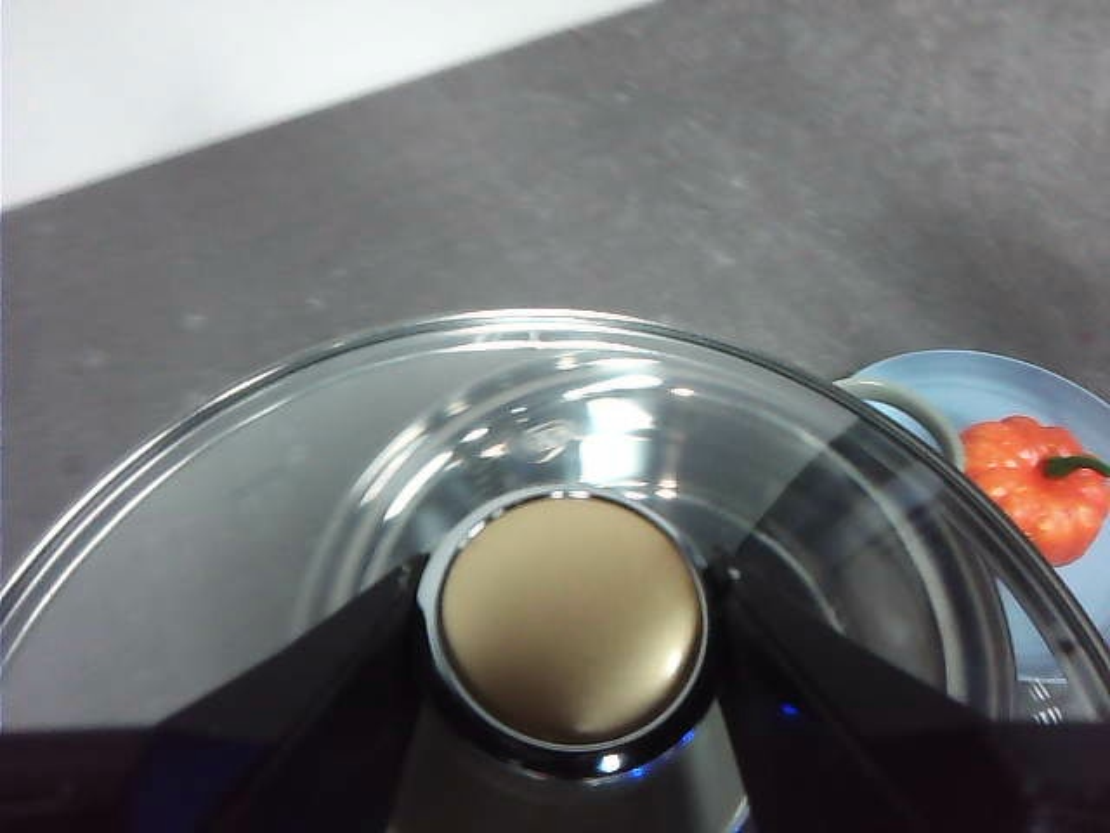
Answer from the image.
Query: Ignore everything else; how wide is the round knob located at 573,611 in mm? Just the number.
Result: 35
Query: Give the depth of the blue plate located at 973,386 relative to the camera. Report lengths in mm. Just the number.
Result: 495
